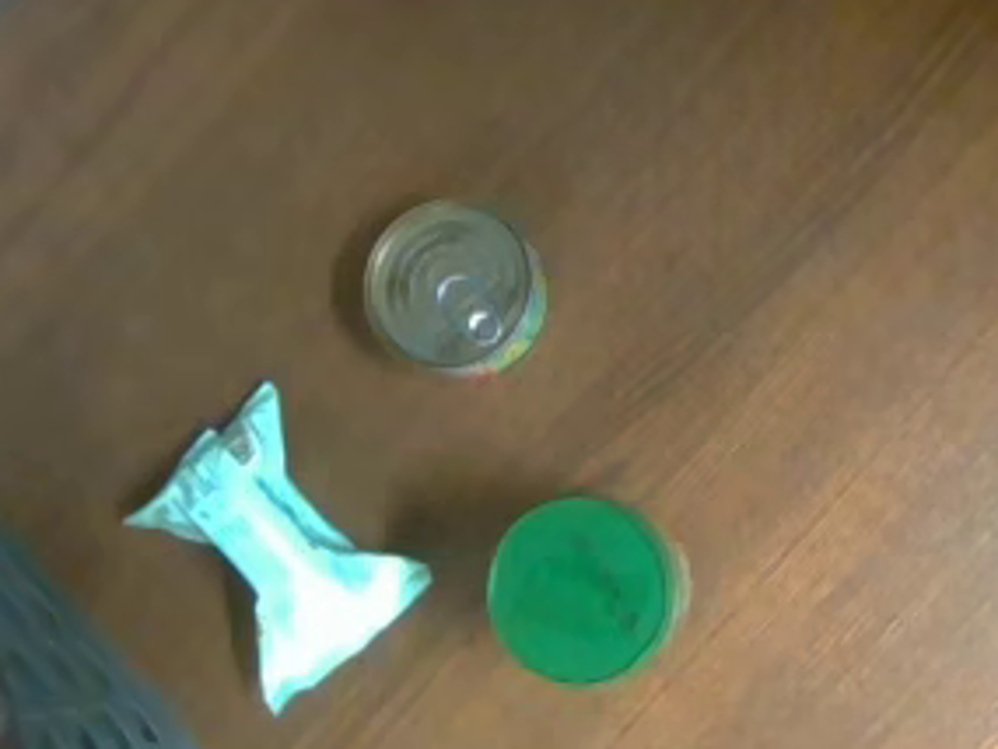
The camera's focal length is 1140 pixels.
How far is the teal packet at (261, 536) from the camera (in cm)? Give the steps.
Physical span ~ 11.3 cm
Endpoints: (189, 450), (356, 648)
Span in the image = sqrt((356 - 189)**2 + (648 - 450)**2) = 259 px
Distance from the camera = focal length * physical span / span in the image = 1140 * 11.3 / 259 = 49.7 cm
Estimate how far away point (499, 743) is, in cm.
47.8
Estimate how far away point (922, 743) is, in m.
0.451
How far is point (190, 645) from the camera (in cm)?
50.9
